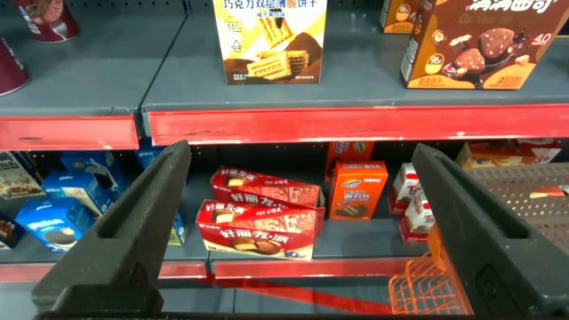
The range from the camera to point (247,136) is 0.338 m.
Measured in 3D, the distance from point (484,161) to point (413,187) is 0.144 m.
The camera is separated from point (357,180) by 0.634 m.
